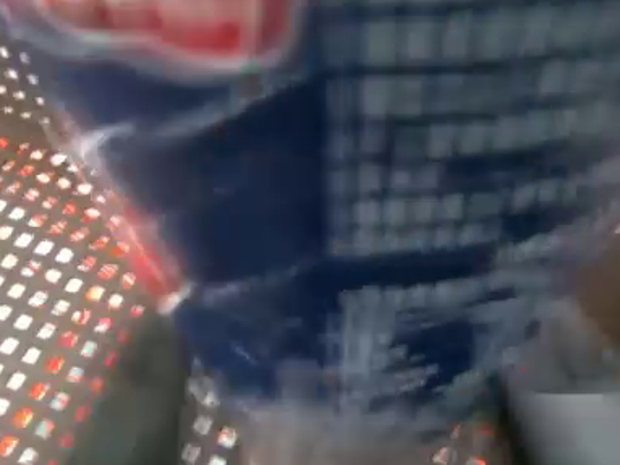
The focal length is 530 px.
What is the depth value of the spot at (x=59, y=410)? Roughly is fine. Approx. 8 inches.
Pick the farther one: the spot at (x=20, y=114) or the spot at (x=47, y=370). The spot at (x=20, y=114).
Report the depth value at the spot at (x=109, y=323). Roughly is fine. Approx. 8 inches.
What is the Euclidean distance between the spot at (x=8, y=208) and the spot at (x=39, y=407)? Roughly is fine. Approx. 4 inches.
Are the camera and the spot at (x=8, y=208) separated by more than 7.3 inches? Yes.
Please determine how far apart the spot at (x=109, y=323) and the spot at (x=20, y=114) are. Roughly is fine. Approx. 5 inches.
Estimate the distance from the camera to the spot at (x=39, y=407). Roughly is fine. Approx. 8 inches.
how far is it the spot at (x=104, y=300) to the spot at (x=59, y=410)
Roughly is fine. Approx. 2 inches.
